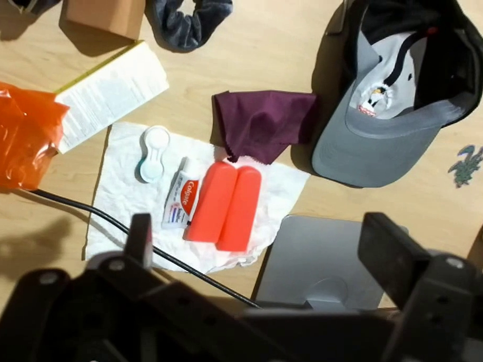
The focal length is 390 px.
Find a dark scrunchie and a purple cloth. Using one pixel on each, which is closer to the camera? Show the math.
Dark scrunchie: at (187, 29), depth ≈ 38.7 cm
Purple cloth: at (264, 125), depth ≈ 46.2 cm
Comparison: 38.7 < 46.2
Closer: dark scrunchie
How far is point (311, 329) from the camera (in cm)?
9.2
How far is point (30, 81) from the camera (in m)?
0.386
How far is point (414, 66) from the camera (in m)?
0.506
